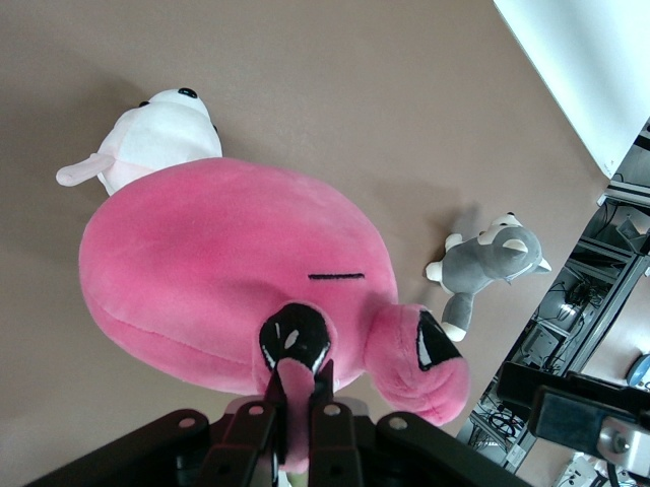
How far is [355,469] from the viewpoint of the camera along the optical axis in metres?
0.086

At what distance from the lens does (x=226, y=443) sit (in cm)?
9.8

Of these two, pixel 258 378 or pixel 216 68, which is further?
pixel 216 68

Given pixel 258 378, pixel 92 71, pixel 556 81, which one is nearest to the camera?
pixel 258 378

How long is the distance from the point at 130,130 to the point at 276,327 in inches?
10.04

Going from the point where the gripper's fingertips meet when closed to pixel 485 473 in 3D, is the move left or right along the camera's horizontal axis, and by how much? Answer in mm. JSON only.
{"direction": "right", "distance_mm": 47}

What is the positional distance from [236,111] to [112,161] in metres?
0.213

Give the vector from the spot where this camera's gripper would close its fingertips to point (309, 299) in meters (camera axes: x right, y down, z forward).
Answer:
(0.002, -0.039, 0.012)

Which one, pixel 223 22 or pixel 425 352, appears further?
pixel 223 22

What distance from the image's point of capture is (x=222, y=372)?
0.170 m

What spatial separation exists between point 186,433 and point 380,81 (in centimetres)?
57.7

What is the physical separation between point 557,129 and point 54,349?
1004 millimetres

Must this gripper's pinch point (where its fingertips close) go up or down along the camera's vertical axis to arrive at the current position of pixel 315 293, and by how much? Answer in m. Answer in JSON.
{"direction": "up", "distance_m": 0.042}

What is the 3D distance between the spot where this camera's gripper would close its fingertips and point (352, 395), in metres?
0.653

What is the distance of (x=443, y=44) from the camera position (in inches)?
24.37

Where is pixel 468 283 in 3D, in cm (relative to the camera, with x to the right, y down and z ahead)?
(27.6, 7.0, 77.2)

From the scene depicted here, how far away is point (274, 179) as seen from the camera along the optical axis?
0.201 m

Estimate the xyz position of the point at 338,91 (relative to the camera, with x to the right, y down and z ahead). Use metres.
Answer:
(0.015, -0.222, 0.557)

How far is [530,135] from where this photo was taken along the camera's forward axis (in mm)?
819

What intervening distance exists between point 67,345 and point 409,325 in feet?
1.615

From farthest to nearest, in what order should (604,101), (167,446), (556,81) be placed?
(604,101), (556,81), (167,446)

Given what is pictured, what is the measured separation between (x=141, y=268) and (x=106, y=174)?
0.197 meters

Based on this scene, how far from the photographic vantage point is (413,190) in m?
0.705

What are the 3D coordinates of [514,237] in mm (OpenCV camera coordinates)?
(328, -18, 691)

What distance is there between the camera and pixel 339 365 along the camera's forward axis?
17.9 cm

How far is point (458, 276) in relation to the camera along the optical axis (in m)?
0.776

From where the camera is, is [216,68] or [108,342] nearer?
[216,68]
